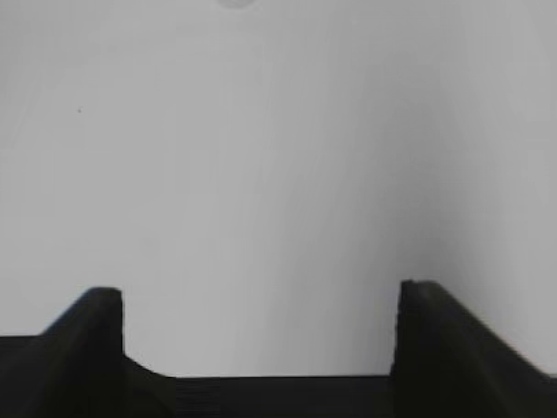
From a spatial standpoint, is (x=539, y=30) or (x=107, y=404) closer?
(x=107, y=404)

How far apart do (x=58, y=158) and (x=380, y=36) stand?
0.685 ft

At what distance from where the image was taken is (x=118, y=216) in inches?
15.54

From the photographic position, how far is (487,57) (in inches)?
15.94

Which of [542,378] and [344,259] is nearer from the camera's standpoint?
[542,378]

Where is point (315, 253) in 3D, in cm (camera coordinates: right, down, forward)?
(2.1, 2.5, 38.4)

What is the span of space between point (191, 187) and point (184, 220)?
20mm

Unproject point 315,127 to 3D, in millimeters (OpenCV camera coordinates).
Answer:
(22, -49, 401)

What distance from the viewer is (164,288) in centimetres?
38.4

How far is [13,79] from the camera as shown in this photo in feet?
1.369

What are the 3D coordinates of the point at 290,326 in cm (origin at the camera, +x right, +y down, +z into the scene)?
(0.7, 6.5, 37.6)

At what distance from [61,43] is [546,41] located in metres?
0.297

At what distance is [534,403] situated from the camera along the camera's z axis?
8.1 cm

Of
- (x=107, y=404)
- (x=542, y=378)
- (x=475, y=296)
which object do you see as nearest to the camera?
(x=542, y=378)

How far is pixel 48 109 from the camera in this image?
0.412m

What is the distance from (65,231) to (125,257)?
0.040 metres

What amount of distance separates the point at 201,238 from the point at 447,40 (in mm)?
190

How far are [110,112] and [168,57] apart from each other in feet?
0.162

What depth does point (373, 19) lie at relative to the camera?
41.4 centimetres

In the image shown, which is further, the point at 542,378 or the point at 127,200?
the point at 127,200

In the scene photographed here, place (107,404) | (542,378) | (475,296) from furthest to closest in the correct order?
(475,296), (107,404), (542,378)

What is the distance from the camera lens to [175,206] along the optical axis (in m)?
0.394

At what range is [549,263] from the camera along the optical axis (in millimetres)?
376
